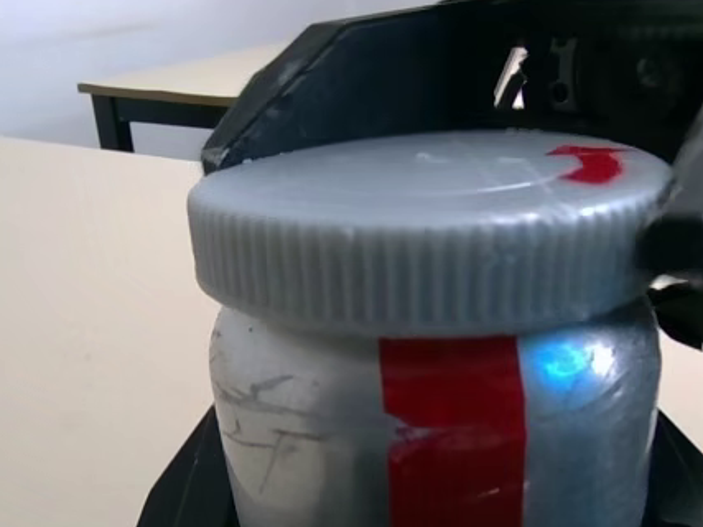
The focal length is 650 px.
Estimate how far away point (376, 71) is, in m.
0.121
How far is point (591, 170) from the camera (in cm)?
7.4
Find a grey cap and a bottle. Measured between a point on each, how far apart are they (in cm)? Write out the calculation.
Grey cap: pixel (476, 233), depth ≈ 5.9 cm
Bottle: pixel (435, 359), depth ≈ 6.4 cm
Gap across the image ≈ 1.2 cm
Depth gap = 6.4 - 5.9 = 0.5 cm
Total distance = sqrt(gap across the image^2 + depth gap^2) = sqrt(1.2^2 + 0.5^2) = 1.3 cm
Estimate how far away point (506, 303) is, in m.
0.062
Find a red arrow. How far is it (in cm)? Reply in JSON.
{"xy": [600, 165], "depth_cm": 7.6}
